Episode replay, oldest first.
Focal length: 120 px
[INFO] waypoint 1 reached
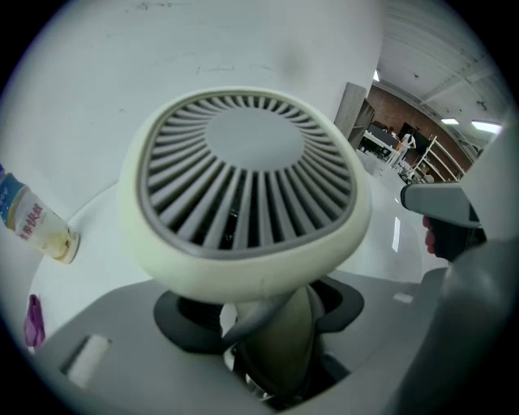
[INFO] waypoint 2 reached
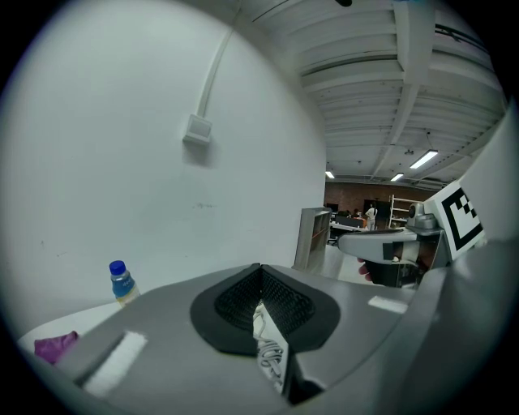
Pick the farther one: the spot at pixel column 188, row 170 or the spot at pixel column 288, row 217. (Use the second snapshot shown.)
The spot at pixel column 288, row 217

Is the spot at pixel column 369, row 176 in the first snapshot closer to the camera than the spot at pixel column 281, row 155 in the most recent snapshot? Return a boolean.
True

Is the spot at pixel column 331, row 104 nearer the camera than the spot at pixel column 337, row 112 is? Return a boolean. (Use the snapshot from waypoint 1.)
True

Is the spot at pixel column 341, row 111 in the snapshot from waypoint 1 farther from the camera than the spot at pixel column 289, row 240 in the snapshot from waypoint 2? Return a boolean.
False

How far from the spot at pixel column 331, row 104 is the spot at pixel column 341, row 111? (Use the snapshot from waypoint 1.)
6.7 inches

